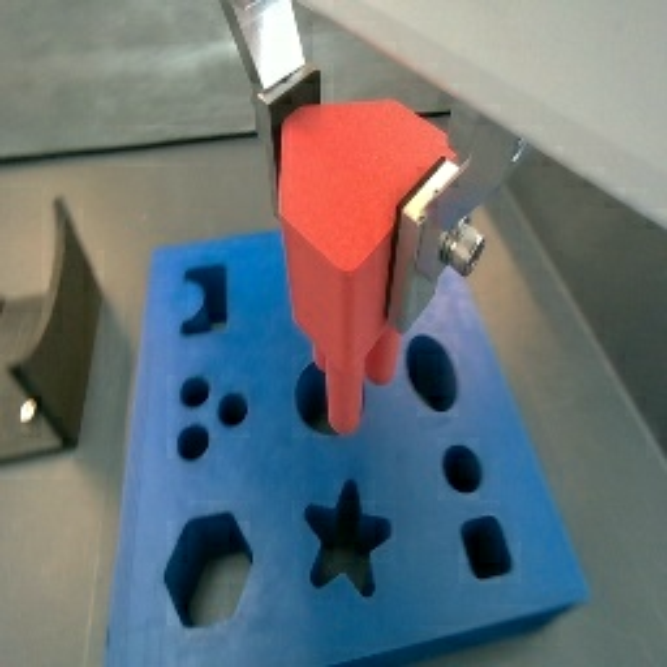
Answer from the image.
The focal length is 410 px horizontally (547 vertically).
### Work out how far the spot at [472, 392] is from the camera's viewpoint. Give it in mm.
246mm

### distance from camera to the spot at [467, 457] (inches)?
9in

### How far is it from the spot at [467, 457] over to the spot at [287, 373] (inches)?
4in

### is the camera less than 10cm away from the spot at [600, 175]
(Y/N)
Y

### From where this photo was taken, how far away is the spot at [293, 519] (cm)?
21cm

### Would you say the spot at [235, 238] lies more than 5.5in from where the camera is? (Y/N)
Y

